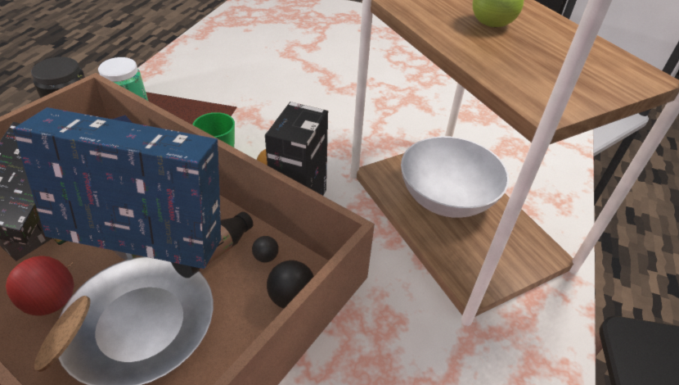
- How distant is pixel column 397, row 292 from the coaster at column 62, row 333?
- About 43.6 cm
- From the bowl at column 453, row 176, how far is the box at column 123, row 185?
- About 53.9 cm
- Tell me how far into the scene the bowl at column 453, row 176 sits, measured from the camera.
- About 85.7 cm
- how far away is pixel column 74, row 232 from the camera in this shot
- About 62.1 cm
